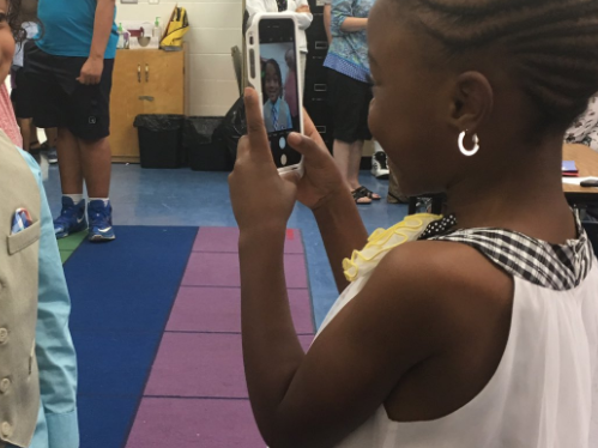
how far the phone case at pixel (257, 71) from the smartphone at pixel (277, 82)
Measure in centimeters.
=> 2.1 centimeters
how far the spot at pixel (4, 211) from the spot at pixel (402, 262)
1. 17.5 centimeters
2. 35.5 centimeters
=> 2. 35.5 centimeters
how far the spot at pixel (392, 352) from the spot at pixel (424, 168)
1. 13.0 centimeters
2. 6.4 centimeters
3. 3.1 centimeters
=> 1. 13.0 centimeters
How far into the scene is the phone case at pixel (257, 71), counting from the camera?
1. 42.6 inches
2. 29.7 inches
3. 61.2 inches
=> 1. 42.6 inches
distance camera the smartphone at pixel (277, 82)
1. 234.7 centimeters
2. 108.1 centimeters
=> 2. 108.1 centimeters
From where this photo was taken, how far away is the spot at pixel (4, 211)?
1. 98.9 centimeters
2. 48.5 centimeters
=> 1. 98.9 centimeters
